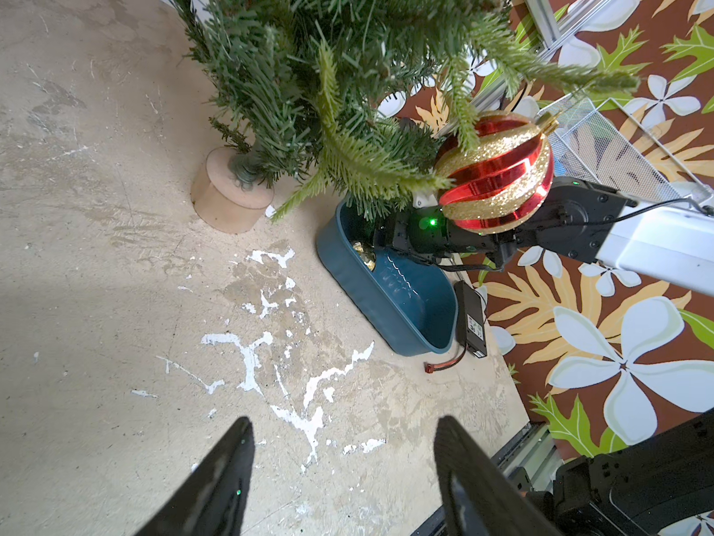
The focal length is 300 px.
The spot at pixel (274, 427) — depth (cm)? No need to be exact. Around 28 centimetres.
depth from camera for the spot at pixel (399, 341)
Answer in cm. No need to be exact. I'd say 42 centimetres.
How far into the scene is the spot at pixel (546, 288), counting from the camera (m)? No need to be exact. It's 0.71 metres away.
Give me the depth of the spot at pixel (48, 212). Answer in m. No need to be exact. About 0.23 metres from the camera.
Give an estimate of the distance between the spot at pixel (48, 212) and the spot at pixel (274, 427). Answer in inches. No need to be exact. Straight line: 10 inches.
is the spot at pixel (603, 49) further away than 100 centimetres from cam No.
